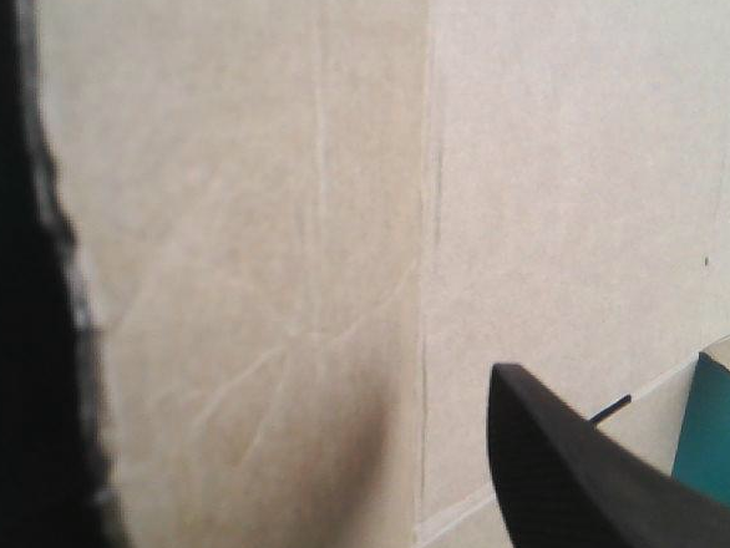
Comparing the point at 37,62 and the point at 345,290, the more distant object is the point at 345,290.
Measured from the camera, the farther of the point at 238,249 and the point at 520,177 is the point at 520,177.
The camera sees the point at 687,448 at a depth of 29.0 centimetres.
The point at 638,350 sits 23.9 centimetres from the camera.
The camera sees the point at 668,238 at a depth of 22.9 centimetres.
The distance from the point at 520,177 to the point at 638,350 is 11.1 centimetres.
